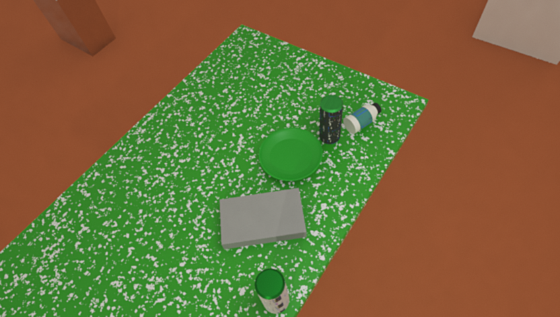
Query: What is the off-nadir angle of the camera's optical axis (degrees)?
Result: around 33°
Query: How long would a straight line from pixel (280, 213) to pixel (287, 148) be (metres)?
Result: around 0.193m
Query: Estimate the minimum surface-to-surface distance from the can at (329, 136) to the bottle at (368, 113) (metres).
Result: around 0.022m
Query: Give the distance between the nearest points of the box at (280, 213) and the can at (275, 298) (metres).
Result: around 0.095m
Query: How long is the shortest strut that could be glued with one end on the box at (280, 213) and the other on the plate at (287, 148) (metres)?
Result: around 0.027m
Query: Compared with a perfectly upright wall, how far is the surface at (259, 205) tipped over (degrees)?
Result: around 90°
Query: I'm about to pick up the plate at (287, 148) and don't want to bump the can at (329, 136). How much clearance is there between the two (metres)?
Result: around 0.010m
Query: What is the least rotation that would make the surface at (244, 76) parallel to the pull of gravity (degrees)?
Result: around 90°
